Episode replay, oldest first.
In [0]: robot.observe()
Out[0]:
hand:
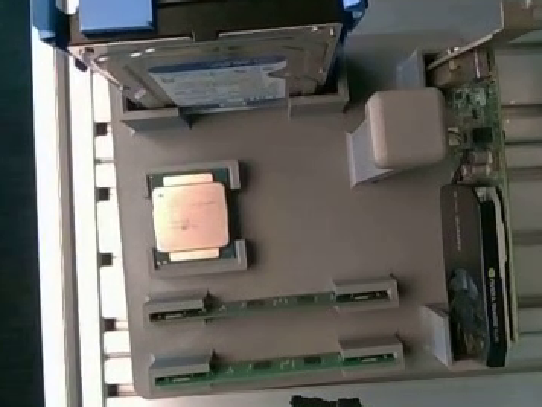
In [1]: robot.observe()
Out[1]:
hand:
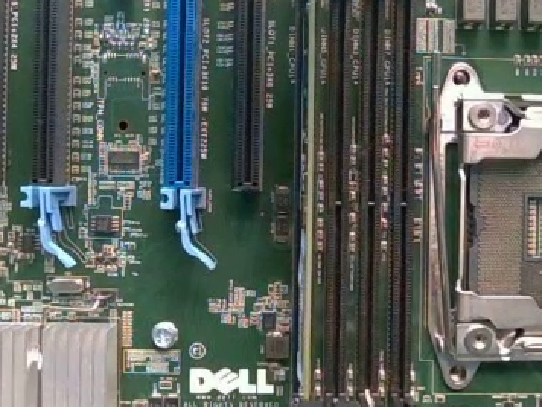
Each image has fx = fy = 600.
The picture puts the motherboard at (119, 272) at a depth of 19.3 centimeters.
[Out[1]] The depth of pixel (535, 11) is 18.3 centimeters.
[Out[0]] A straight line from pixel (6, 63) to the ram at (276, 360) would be 110.2 centimeters long.
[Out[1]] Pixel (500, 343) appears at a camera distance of 18.6 centimeters.
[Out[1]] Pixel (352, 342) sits 18.8 centimeters from the camera.
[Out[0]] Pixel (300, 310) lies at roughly 36.0 centimeters from the camera.
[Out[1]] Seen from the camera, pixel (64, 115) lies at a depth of 18.9 centimeters.
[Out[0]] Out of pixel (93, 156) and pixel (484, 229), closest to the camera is pixel (484, 229).
